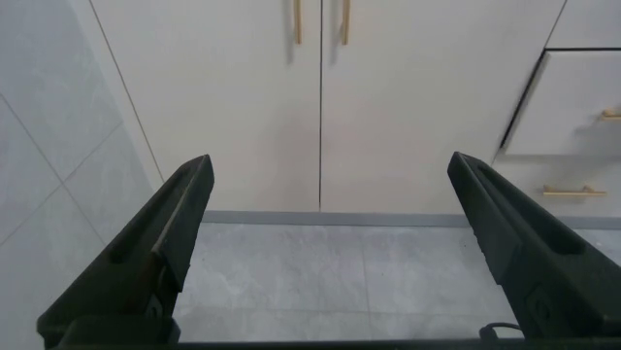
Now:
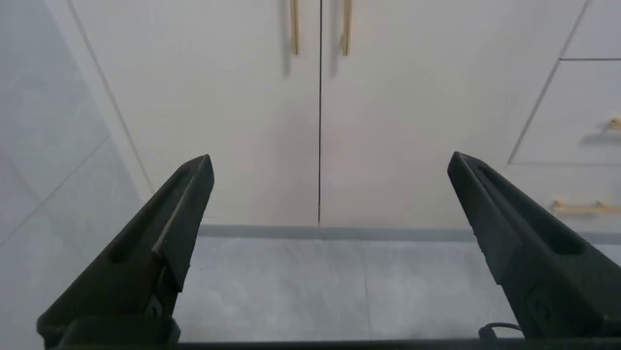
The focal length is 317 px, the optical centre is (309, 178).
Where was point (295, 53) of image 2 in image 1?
[297, 43]
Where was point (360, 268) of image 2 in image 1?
[359, 253]
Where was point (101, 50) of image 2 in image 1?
[115, 40]
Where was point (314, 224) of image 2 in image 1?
[315, 209]
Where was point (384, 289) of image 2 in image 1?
[382, 272]
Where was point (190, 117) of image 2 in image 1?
[198, 104]
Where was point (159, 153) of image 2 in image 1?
[168, 140]
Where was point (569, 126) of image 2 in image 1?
[557, 114]
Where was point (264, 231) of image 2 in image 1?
[267, 218]
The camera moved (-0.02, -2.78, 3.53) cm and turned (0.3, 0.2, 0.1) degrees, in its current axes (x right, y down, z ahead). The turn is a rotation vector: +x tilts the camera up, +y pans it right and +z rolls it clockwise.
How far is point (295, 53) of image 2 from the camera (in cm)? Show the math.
Match in image 1: (297, 43)
Lens distortion: small
Without the rotation = (297, 43) rotated by (-0.3, -0.2, -0.1) degrees = (296, 45)
Parallax in y = 45 - 53 = -8 px, too small to triangulate
Depth by eye ≈ 52.4 cm
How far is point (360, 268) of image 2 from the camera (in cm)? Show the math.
Match in image 1: (359, 253)
Lens distortion: small
Without the rotation = (359, 253) rotated by (-0.3, -0.2, -0.1) degrees = (358, 255)
Parallax in y = 255 - 268 = -13 px
Pixels from centre = 255 - 178 = 77 px
Depth = (focal length · move down - pixels from centre · move ahead) / parallax = (317 · (-2.78) - 77 · 3.53) / (-13) = (-881.26 - 271.81) / (-13) = -1153.07 / (-13) = 88.7 cm
